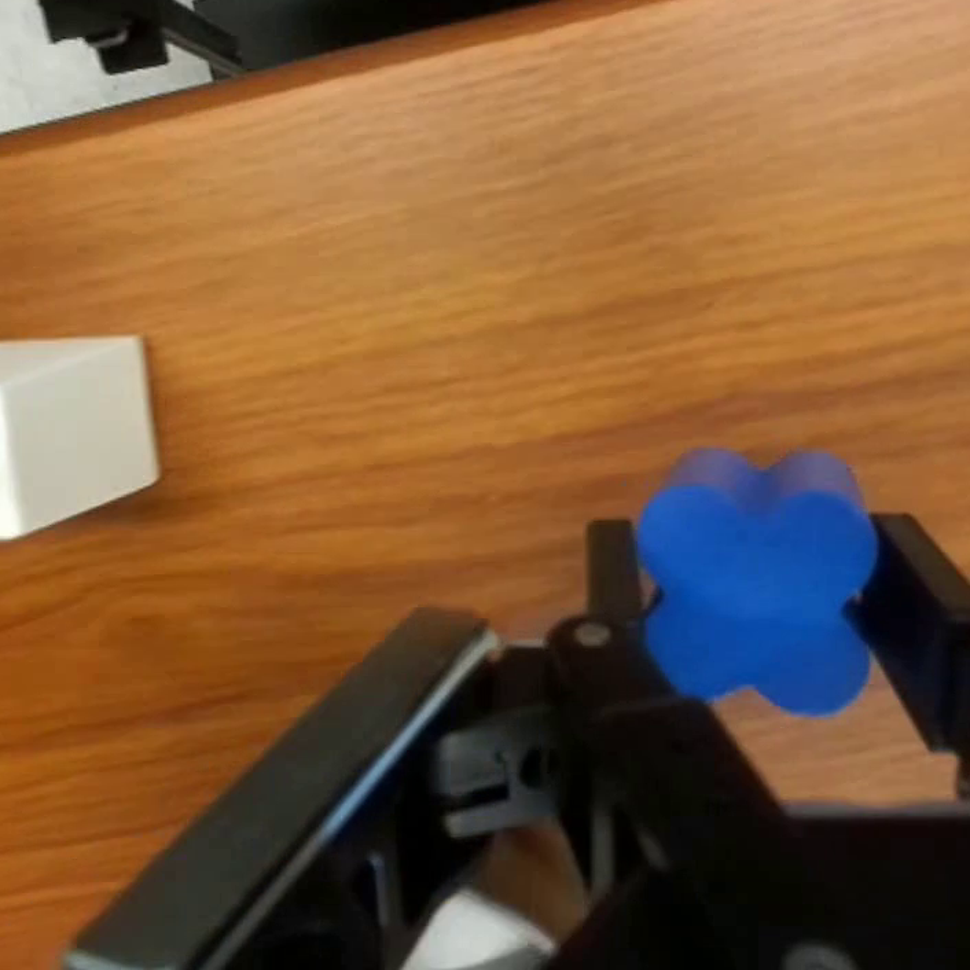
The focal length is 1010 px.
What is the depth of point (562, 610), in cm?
26.3
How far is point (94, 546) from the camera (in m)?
0.260
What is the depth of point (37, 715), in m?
0.272
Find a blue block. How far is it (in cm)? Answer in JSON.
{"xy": [760, 572], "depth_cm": 16.6}
